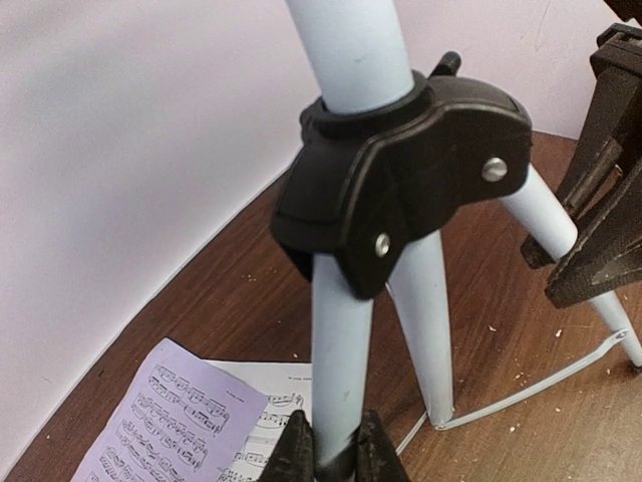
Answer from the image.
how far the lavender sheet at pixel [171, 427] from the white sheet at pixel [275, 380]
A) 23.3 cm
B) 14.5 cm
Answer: B
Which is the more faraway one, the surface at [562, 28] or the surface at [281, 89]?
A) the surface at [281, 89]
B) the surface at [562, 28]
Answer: A
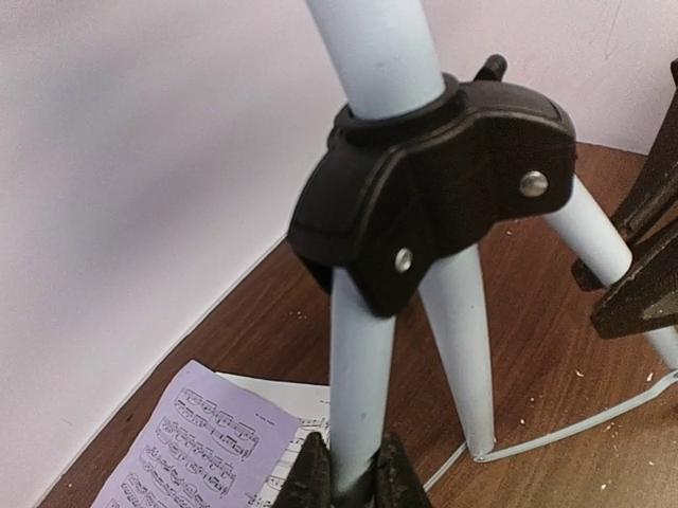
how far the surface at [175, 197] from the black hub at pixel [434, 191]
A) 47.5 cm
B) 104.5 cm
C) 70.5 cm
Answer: A
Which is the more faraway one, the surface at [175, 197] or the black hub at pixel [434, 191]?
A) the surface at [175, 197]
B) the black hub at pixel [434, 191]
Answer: A
